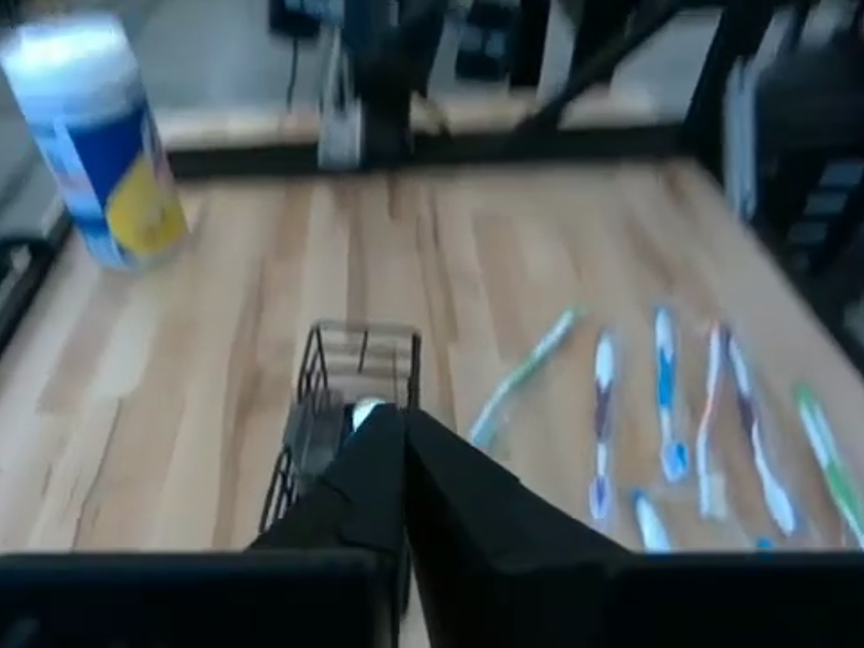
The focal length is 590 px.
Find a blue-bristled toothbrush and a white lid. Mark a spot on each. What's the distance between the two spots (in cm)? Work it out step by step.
Blue-bristled toothbrush: pixel (675, 456), depth ≈ 46.1 cm
White lid: pixel (63, 54), depth ≈ 53.3 cm
Difference in the image plane ≈ 63.1 cm
Depth difference = 53.3 - 46.1 = 7.2 cm
Total distance = sqrt(difference in the image plane^2 + depth difference^2) = sqrt(63.1^2 + 7.2^2) = 63.5 cm
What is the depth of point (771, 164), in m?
0.793
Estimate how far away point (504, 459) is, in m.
0.469
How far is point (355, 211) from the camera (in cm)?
75.2
